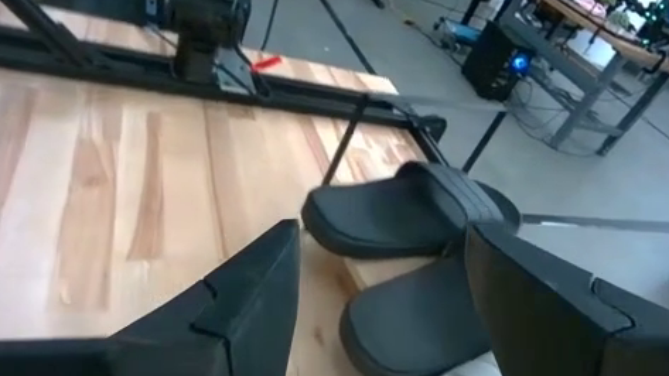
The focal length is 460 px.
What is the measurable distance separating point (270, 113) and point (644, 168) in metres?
3.896

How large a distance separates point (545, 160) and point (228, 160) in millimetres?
2940

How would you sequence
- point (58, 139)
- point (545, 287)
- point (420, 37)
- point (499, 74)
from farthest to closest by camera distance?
point (420, 37) → point (499, 74) → point (58, 139) → point (545, 287)

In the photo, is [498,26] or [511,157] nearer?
[511,157]

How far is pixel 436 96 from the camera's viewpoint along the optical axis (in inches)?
125.78

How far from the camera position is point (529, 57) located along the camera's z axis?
3.351m

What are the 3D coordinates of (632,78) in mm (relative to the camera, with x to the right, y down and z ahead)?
(2781, -1019, 4105)

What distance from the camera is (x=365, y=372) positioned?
1.155 feet

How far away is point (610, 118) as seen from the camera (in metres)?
3.605

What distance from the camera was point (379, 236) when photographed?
1.452 ft

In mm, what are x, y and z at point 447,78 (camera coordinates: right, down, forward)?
(900, -871, 3580)

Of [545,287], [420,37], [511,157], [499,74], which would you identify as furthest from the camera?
[420,37]

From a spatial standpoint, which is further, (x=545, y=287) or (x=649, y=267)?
(x=649, y=267)

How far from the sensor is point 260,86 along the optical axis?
26.83 inches

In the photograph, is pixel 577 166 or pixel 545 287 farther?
pixel 577 166

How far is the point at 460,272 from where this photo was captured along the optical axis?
443mm

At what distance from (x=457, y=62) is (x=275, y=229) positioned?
4.151 meters

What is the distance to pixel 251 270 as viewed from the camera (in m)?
0.079

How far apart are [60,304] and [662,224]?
3.502 meters

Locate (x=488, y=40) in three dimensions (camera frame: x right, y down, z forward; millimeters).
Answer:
(1203, -1152, 3477)

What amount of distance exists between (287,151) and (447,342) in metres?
0.335

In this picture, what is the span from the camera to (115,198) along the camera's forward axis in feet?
1.501

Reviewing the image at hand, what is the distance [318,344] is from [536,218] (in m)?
2.319
